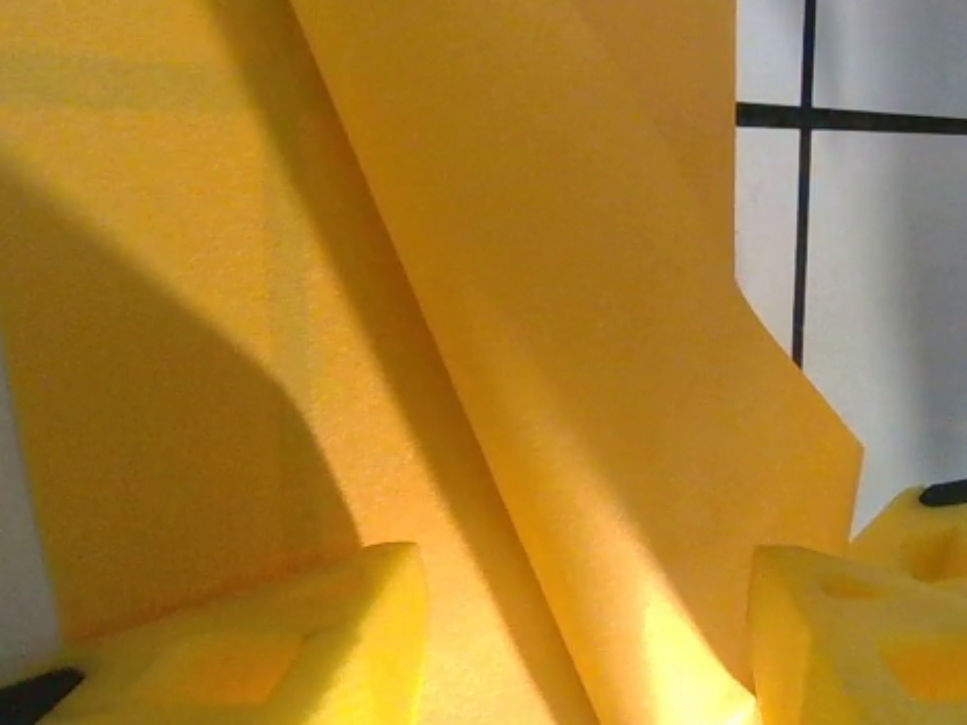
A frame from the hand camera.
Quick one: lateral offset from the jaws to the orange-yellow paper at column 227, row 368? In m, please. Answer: About 0.035 meters to the left.
